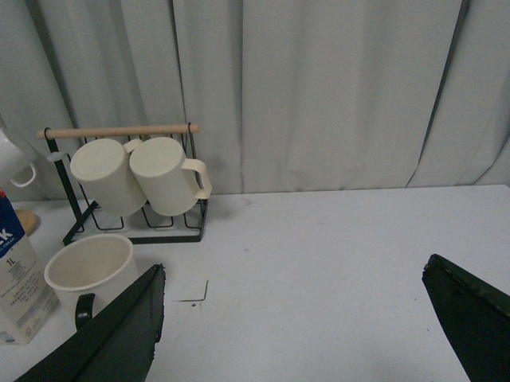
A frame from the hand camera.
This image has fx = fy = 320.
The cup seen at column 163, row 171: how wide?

around 8.0 cm

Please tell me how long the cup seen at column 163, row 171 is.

around 11.7 cm

